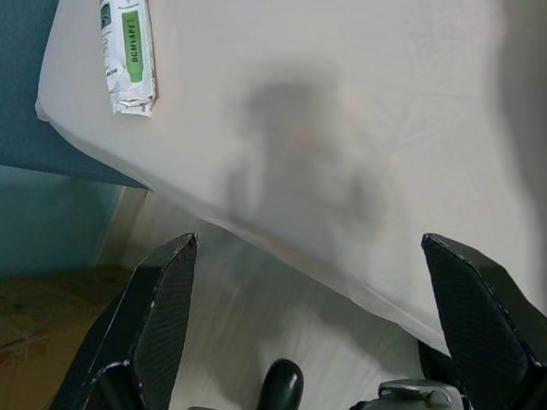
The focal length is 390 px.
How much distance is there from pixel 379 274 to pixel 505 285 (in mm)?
149

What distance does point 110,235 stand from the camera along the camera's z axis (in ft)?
2.75

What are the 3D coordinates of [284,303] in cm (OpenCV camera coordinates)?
(2.1, 17.8, 70.1)

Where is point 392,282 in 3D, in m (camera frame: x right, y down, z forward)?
(0.069, 0.045, 0.222)

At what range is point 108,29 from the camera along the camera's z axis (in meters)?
0.34

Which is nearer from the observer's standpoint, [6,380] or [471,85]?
[471,85]

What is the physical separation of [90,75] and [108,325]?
0.36 metres

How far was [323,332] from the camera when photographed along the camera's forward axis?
67.0cm

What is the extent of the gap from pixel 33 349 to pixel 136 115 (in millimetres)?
334

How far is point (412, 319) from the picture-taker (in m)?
0.22

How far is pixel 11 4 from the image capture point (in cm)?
39.3

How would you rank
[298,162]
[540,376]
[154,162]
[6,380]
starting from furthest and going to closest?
1. [6,380]
2. [154,162]
3. [298,162]
4. [540,376]

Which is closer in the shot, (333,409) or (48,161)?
(48,161)

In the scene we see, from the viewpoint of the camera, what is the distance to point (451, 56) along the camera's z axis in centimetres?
22.7

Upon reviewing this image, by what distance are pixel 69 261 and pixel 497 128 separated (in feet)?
2.73

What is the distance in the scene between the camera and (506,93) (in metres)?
0.21

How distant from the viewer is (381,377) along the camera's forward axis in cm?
62.7
